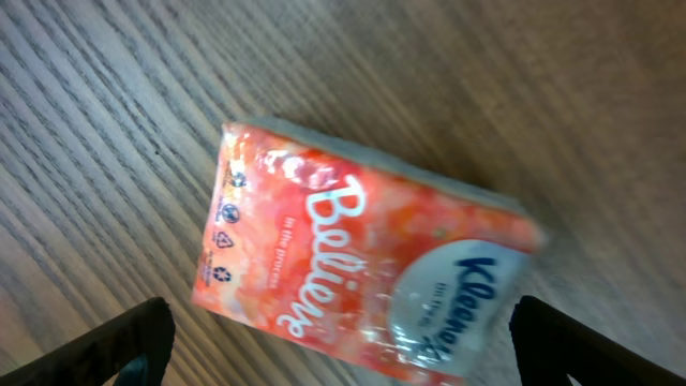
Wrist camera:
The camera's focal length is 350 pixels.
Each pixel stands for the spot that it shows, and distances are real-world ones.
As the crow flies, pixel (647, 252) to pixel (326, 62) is 106 mm.
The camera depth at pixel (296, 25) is 94 mm.
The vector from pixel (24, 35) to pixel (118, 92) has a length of 32 mm.
